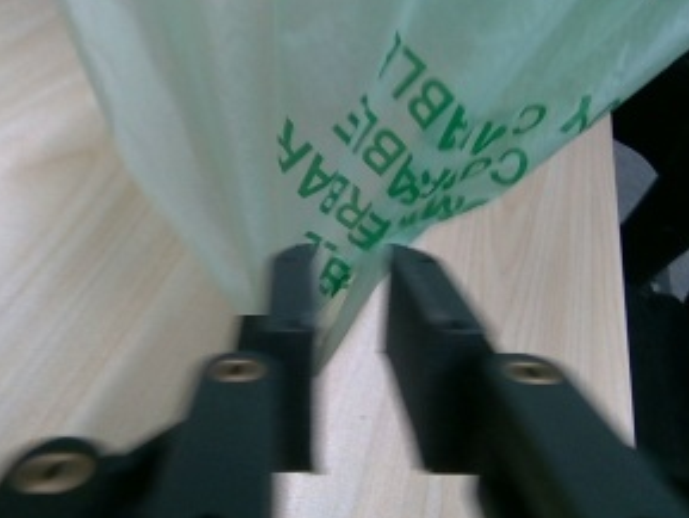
In this picture, how far from the camera is the spot at pixel x=590, y=299? In millimetres, please. Roughly is fine. Number only.
=> 250
Estimate the distance that separates the spot at pixel x=263, y=94 and the spot at pixel x=425, y=509. In millimetres, please. Roughly is fine. Number only.
=> 131
i need the depth for the spot at pixel x=425, y=509
In millimetres, please. Roughly is fine. Number only.
=> 162
From where this photo was taken, how far away is the spot at pixel x=156, y=223? In millimetres, please. Roughly is fine. Number only.
=> 175
